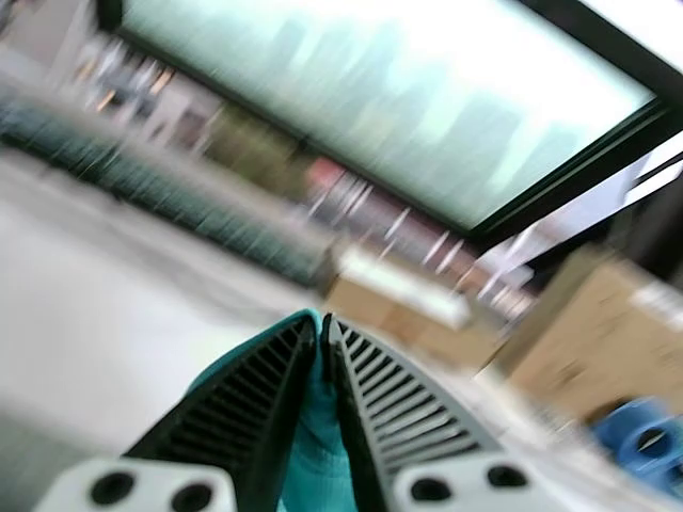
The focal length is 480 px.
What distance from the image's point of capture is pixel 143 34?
67.1cm

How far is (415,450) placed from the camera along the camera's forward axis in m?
0.08

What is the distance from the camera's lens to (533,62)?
59.0cm

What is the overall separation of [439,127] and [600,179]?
224 mm

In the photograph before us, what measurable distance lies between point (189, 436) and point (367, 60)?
2.037 feet

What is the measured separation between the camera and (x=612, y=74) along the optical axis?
23.06 inches

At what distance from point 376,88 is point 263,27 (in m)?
0.17

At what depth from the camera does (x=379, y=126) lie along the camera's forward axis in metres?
0.69

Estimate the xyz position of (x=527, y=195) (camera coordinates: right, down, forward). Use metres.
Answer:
(0.286, -0.083, 0.717)

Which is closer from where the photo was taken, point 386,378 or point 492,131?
point 386,378

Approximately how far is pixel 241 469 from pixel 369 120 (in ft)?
2.14

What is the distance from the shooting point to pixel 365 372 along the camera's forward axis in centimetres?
10.5

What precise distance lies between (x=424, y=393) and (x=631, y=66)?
596 millimetres

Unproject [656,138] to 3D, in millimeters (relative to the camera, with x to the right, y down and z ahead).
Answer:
(396, -139, 595)

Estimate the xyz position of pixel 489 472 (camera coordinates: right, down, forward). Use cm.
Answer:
(2.4, 3.4, 7.4)

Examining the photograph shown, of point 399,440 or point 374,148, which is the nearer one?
point 399,440

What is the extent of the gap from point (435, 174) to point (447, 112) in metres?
0.10

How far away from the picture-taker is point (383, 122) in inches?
27.09

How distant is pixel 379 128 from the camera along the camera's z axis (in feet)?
2.28

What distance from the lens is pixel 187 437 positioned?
8.6 centimetres

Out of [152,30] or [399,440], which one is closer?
[399,440]
